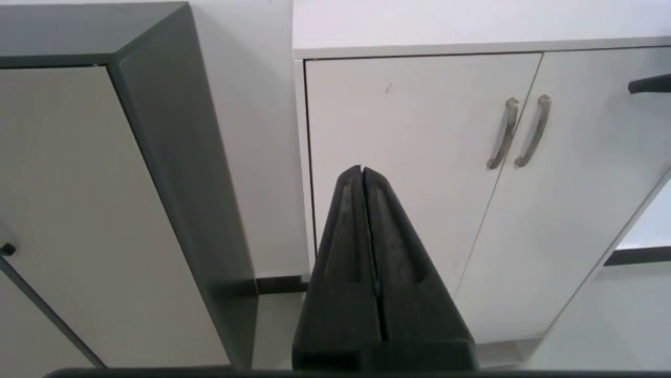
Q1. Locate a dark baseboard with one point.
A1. (279, 284)

